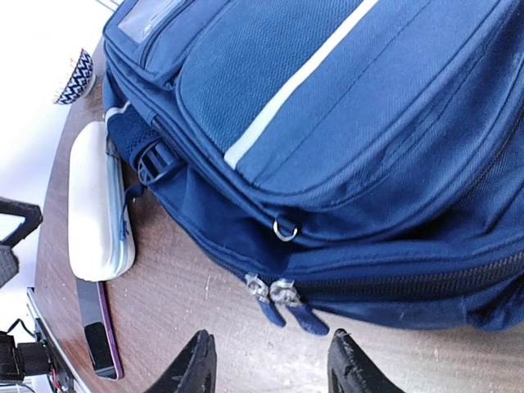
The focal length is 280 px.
### How much lateral travel brings the tool tip in line with the bag near <332, 143> (centimetres)?
Right: 2.5 centimetres.

### fingertips to the bag near <332, 143>, forward component along the gripper's pointing direction only (centimetres)?
4.5 centimetres.

